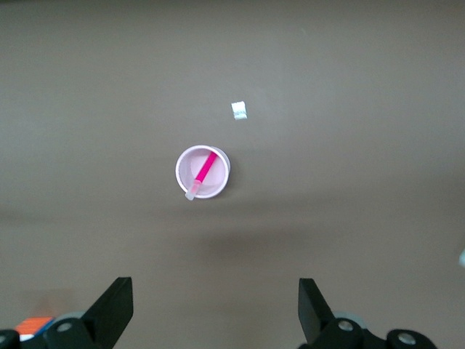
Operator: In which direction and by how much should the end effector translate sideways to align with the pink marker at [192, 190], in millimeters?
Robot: It comes to 63 mm left.
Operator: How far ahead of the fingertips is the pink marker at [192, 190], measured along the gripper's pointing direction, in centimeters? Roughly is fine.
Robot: 33 cm ahead.
